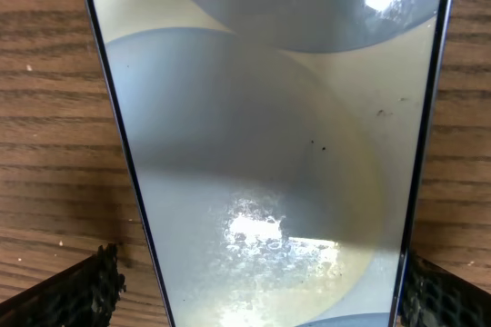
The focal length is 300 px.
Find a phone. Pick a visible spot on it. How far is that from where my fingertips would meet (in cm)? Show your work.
Where the fingertips would meet: pixel (255, 268), depth: about 9.5 cm
Phone: pixel (273, 91), depth: about 7.3 cm
Ahead = object depth - fingertip depth = 7.3 - 9.5 = -2.2 cm
Right of the fingertips: about 0.4 cm
Down from the fingertips: about -5.2 cm
Straight-line distance = sqrt(ahead^2 + right^2 + down^2) = sqrt((-2.2)^2 + 0.4^2 + (-5.2)^2) = 5.7 cm
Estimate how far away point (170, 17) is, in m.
0.069
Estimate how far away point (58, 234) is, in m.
0.100
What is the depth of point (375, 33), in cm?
6.7
